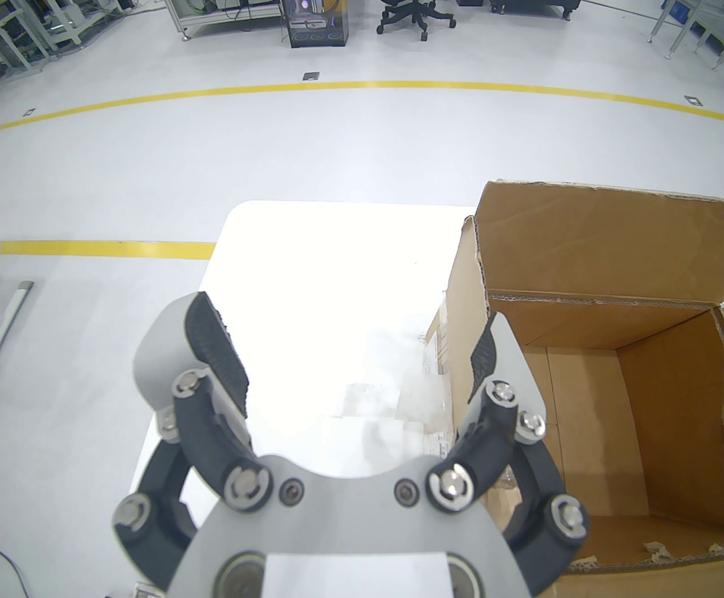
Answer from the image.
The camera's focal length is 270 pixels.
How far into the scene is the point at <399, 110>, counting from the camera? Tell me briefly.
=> Maybe 172 cm.
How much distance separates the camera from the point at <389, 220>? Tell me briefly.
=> 53 cm from the camera.
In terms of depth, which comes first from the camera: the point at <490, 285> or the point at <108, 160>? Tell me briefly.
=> It's the point at <490, 285>.
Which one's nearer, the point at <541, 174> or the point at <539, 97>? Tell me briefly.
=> Looks like the point at <541, 174>.
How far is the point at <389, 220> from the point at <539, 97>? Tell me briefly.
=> Approximately 211 cm.
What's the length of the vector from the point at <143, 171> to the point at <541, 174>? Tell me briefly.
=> My estimate is 234 cm.
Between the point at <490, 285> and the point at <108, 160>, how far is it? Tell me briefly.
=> Approximately 242 cm.
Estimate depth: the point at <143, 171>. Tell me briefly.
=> 160 cm or so.
